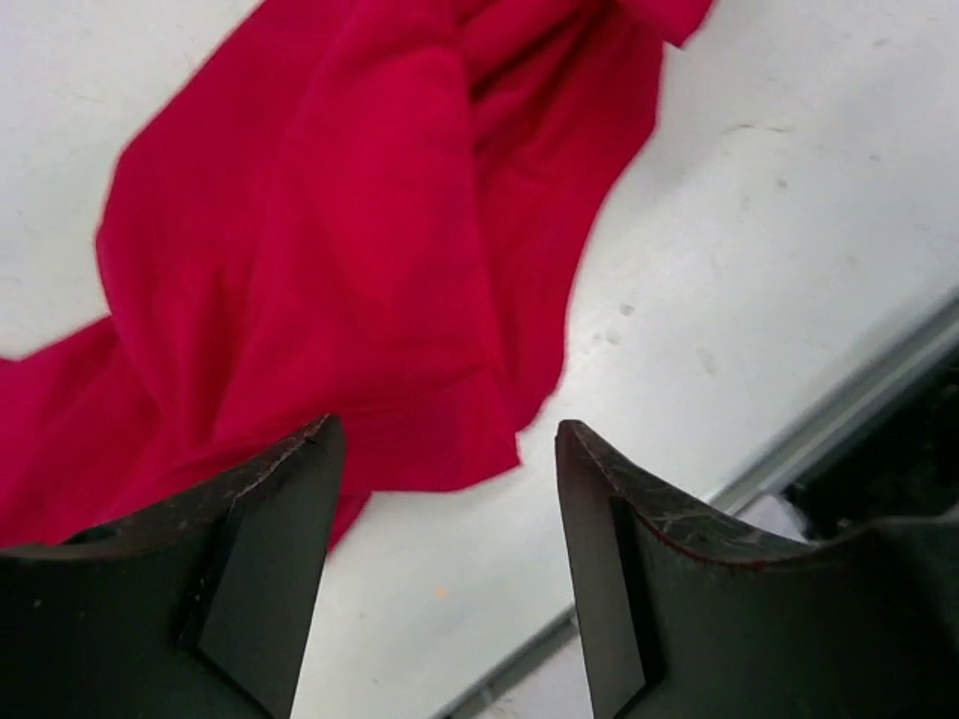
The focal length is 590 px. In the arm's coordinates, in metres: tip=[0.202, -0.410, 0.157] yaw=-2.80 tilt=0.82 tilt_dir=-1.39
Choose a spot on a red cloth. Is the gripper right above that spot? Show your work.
Red cloth: at (345, 228)
Spot straight below the gripper: (417, 385)
Offset right in the image ≈ -0.028 m
Offset up in the image ≈ 0.063 m
Image right, in the arm's axes = (cos(yaw), sin(yaw)) = (cos(-2.80), sin(-2.80)) = (-0.942, -0.335)
Image up, in the arm's axes = (-sin(yaw), cos(yaw)) = (0.335, -0.942)
Move = offset right × image right + offset up × image up = -0.028 × (-0.942, -0.335) + 0.063 × (0.335, -0.942) = (0.047, -0.050) m
Goal = tip + move = (0.202, -0.410) + (0.047, -0.050) = (0.249, -0.460) m
Length of the move = √(0.047² + (-0.050)²) = 0.069 m
Lined up (within 0.02 m)? 0.069 ≥ 0.02, so no
